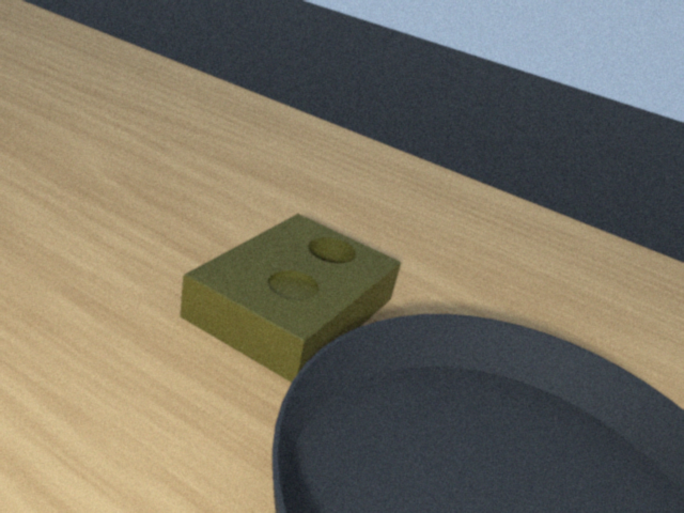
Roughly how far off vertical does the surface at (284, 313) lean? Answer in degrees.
90°

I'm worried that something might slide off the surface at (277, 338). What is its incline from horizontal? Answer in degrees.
90°

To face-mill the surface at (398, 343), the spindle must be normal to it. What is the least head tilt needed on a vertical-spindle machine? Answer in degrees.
78°

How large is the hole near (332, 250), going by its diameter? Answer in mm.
21 millimetres

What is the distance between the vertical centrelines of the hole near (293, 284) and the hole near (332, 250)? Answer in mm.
35 millimetres

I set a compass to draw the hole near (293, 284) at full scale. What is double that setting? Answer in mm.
20 millimetres

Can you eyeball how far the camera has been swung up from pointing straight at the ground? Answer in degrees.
60°

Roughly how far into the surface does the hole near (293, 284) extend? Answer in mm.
3 millimetres

